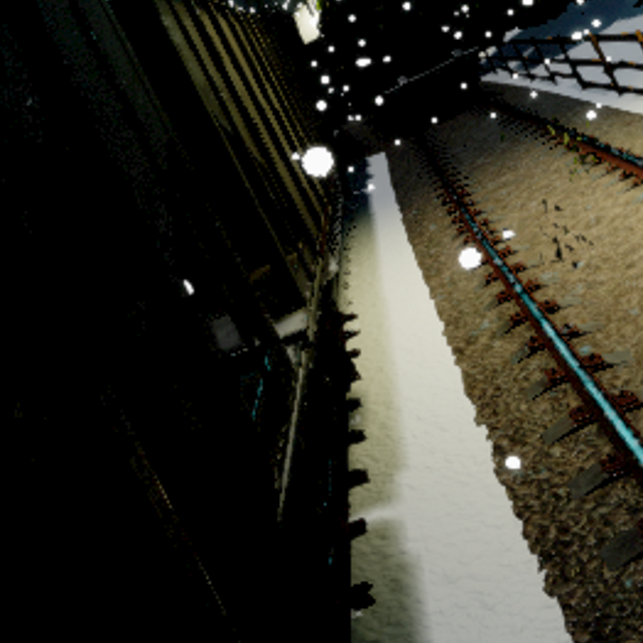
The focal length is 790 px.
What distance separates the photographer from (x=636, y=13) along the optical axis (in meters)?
22.4

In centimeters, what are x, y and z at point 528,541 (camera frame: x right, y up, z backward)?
(118, -126, -562)

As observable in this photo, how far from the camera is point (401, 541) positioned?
19.4 ft

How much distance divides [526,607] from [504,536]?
0.65 m

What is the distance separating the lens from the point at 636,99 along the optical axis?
1558cm

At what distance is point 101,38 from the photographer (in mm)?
4126

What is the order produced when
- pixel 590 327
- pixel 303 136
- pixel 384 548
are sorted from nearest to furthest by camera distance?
1. pixel 384 548
2. pixel 590 327
3. pixel 303 136

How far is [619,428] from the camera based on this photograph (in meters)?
5.70

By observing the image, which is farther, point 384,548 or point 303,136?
point 303,136

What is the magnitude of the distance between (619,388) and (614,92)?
484 inches

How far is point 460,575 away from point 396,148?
1890 centimetres

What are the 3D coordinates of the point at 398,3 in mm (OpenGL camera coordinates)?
(2383, 9640, -23442)

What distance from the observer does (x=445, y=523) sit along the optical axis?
5.97 meters

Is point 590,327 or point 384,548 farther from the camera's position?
point 590,327

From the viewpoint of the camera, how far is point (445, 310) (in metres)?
9.76

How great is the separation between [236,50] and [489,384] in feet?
15.2

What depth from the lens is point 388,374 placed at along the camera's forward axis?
8541 mm

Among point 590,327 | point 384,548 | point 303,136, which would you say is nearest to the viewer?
point 384,548

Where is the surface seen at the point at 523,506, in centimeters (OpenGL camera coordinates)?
(124, -112, -593)

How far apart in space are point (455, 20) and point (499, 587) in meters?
21.4

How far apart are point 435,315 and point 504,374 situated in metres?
2.24

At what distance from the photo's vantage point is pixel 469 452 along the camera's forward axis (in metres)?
6.74
